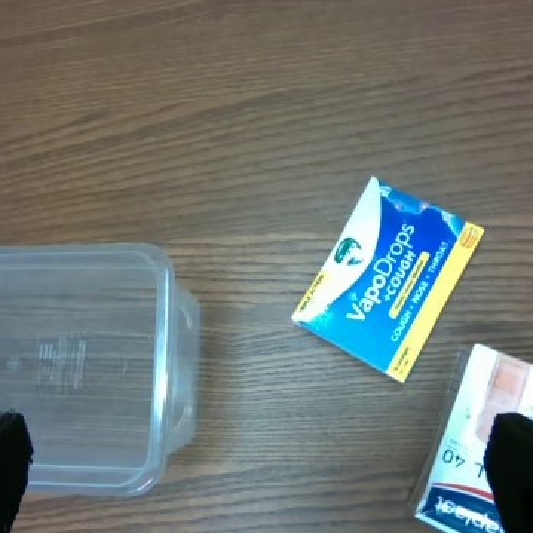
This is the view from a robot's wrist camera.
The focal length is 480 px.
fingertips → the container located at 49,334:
32.3 cm
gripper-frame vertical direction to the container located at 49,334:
down
